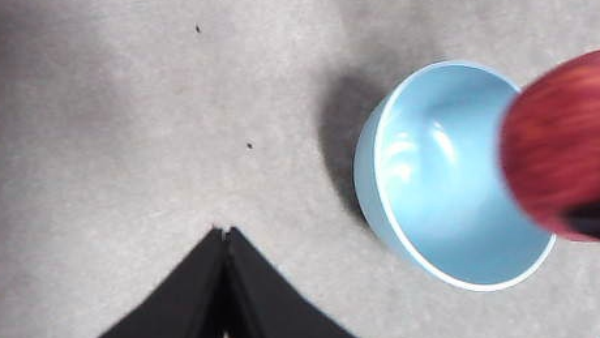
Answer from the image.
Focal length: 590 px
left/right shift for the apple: Right by 4.8in
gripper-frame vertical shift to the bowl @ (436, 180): Down by 3.5in
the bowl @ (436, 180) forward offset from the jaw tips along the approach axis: 9.1in
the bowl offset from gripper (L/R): Right by 5.2in
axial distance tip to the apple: 3.6in
